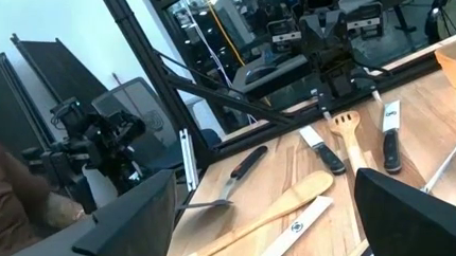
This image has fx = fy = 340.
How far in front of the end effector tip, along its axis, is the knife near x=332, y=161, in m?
0.380 metres in the pointing direction.
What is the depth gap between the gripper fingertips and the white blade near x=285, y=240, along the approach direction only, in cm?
About 24.3 centimetres, forward only.
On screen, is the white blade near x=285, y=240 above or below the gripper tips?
In the photo, the white blade near x=285, y=240 is below the gripper tips.
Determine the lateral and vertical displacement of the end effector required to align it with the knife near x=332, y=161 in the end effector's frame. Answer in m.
In the gripper's frame, pointing the fingers straight at the knife near x=332, y=161 calls for a shift of 0.132 metres right and 0.187 metres down.
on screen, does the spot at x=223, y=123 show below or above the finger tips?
The spot at x=223, y=123 appears above the finger tips in the frame.
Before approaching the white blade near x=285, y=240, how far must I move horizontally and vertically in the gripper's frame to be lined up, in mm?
The gripper should go 45 millimetres right and 225 millimetres down.
